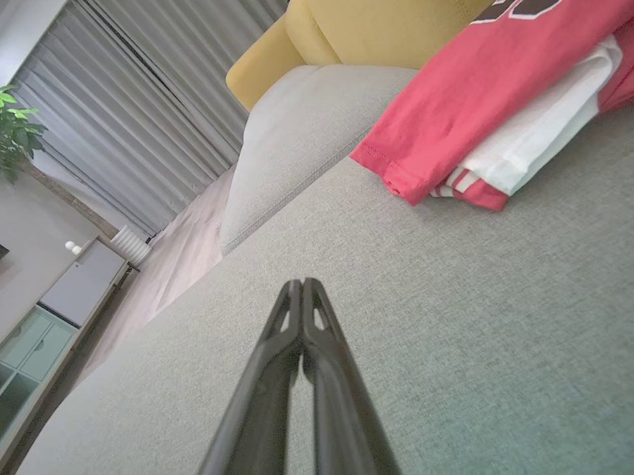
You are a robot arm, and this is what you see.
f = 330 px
Next: the point at (0, 309) or the point at (571, 264), which is closer to the camera?
The point at (571, 264).
Tell me whether the point at (68, 311) is closer to the camera than the point at (68, 32).
Yep.
What's the range from the camera to the point at (576, 53)?
About 0.19 metres.
Which is closer: the point at (178, 165), the point at (67, 409)?
The point at (67, 409).
Let me check the distance from the point at (576, 53) to the point at (68, 32).
About 4.23 metres.
Distance from the point at (68, 311) to the point at (571, 264)?
About 2.79 metres.
